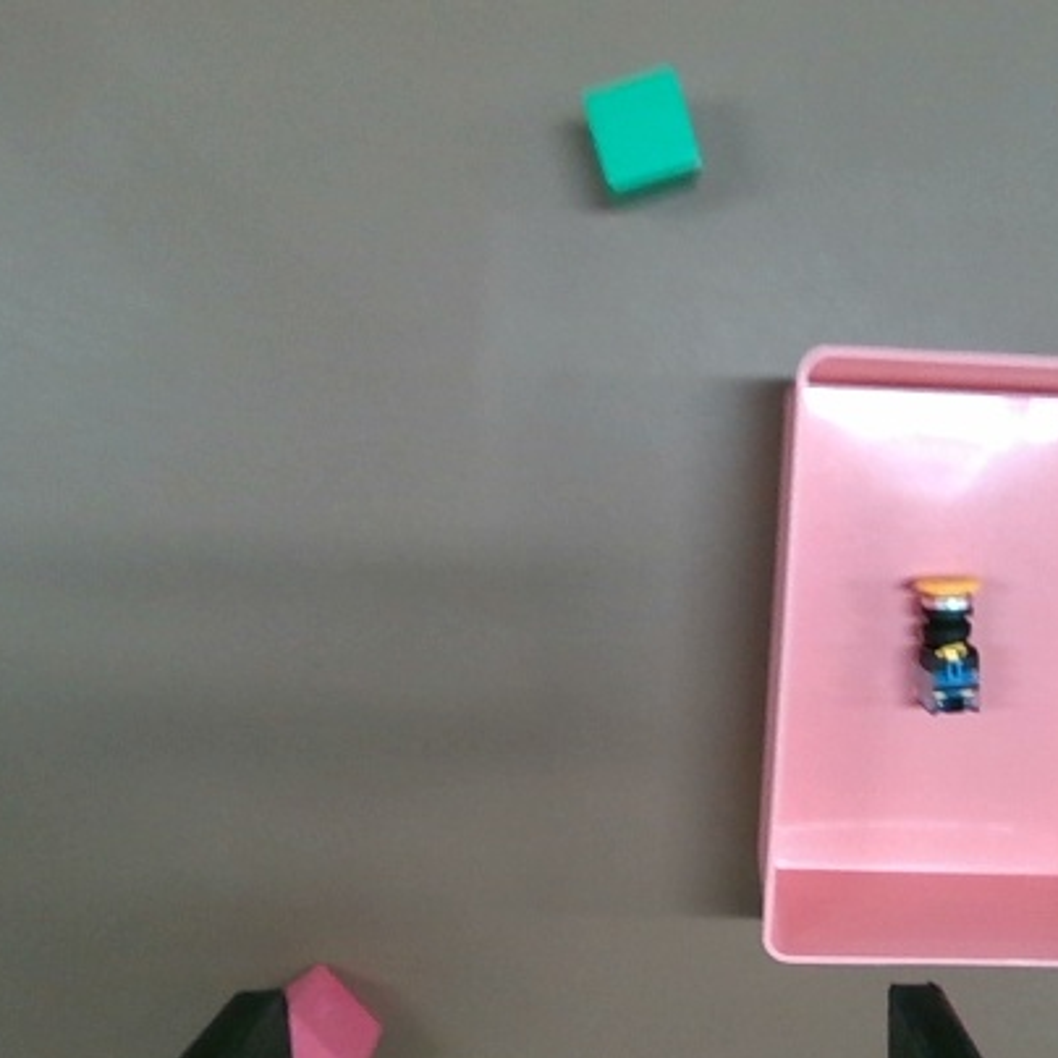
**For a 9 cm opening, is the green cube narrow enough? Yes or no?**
yes

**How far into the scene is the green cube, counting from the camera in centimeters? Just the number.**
51.4

